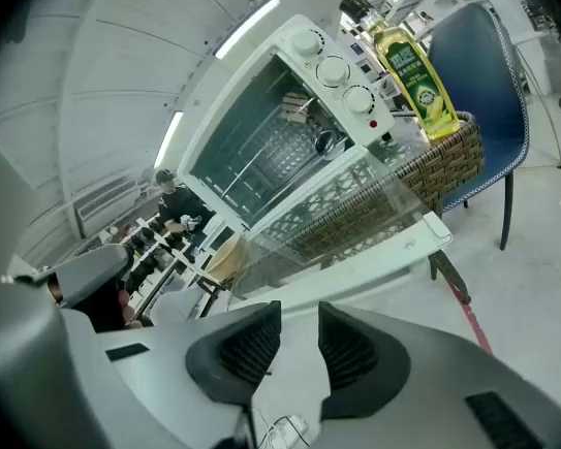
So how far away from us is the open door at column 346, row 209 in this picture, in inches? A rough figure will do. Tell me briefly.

Close to 7 in.

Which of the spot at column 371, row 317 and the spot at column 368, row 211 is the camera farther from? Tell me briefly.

The spot at column 368, row 211.

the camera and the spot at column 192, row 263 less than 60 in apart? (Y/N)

N

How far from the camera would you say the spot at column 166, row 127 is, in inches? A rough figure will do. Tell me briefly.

It's about 93 in away.

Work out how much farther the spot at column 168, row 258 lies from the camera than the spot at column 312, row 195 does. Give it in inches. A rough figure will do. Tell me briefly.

Approximately 82 in.

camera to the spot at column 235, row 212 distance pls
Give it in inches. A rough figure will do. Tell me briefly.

The spot at column 235, row 212 sits about 16 in away.

